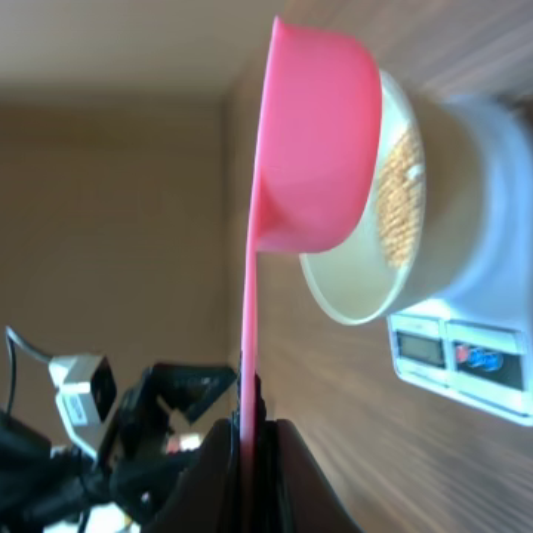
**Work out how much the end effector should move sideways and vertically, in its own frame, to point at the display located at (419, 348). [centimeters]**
Right by 13.2 cm and down by 15.3 cm.

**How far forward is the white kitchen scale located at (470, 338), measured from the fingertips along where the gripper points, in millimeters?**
210 mm.

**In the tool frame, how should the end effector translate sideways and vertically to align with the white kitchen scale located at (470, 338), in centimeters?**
Right by 14.7 cm and down by 11.2 cm.

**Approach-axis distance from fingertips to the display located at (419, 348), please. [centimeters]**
25.8 cm.

